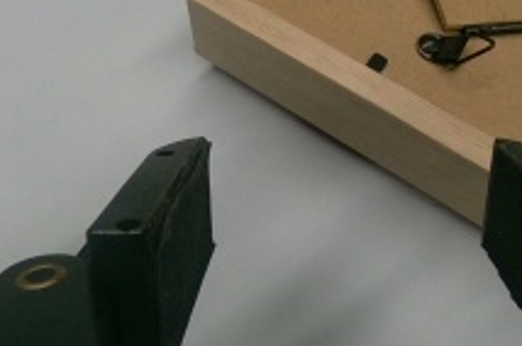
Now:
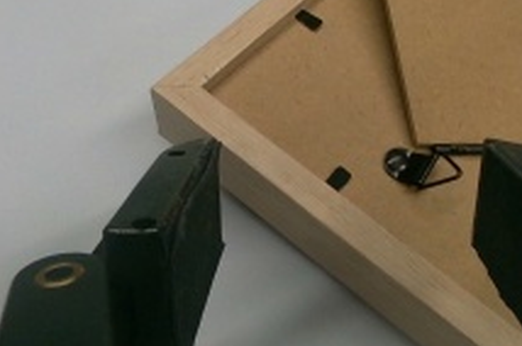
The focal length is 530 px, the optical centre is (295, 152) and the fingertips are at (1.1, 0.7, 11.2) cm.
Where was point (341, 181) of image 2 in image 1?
[379, 64]
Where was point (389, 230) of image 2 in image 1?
[431, 102]
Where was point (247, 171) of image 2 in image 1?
[287, 62]
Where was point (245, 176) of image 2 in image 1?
[286, 71]
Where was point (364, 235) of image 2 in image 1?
[408, 107]
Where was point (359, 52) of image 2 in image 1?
out of view
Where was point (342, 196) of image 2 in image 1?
[383, 76]
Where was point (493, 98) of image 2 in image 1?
out of view
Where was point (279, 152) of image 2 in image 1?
[317, 42]
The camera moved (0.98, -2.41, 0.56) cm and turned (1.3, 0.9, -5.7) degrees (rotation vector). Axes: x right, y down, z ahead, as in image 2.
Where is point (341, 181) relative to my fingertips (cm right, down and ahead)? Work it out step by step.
In image 1: (379, 64)
Lens distortion: small
With the camera's turn undone = (379, 64) rotated by (-1.3, -0.9, 5.7) degrees = (378, 85)
Shift in y = 85 − 181 = -96 px
Pixels from centre = 85 − 152 = -67 px
Depth = (focal length × move down − pixels from centre × move ahead) / shift = (530 × (-2.41) − (-67) × 0.56) / (-96) = (-1277.3 − (-37.52)) / (-96) = -1239.78 / (-96) = 12.9 cm
Right of the camera = (x − centre x) × depth / focal length = (341 − 295) × 12.9 / 530 = 1.1 cm
Down from the camera = (y − centre y) × depth / focal length = (181 − 152) × 12.9 / 530 = 0.7 cm
From the fingertips = (right, down, depth) − fingertips = (1.1, 0.7, 12.9) − (1.1, 0.7, 11.2) = (0.0, 0.0, 1.7) cm
Would the fingertips close on that exact spot? no
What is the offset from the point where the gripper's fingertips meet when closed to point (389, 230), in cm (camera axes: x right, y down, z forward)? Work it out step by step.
In image 1: (431, 102)
Lens distortion: small
With the camera's turn undone = (431, 102) rotated by (-1.3, -0.9, 5.7) degrees = (426, 128)
Shift in y = 128 − 230 = -102 px
Pixels from centre = 128 − 152 = -24 px
Depth = (focal length × move down − pixels from centre × move ahead) / shift = (530 × (-2.41) − (-24) × 0.56) / (-102) = (-1277.3 − (-13.44)) / (-102) = -1263.86 / (-102) = 12.4 cm
Right of the camera = (x − centre x) × depth / focal length = (389 − 295) × 12.4 / 530 = 2.2 cm
Down from the camera = (y − centre y) × depth / focal length = (230 − 152) × 12.4 / 530 = 1.8 cm
From the fingertips = (right, down, depth) − fingertips = (2.2, 1.8, 12.4) − (1.1, 0.7, 11.2) = (1.1, 1.1, 1.2) cm
Would the fingertips close on that exact spot? maybe
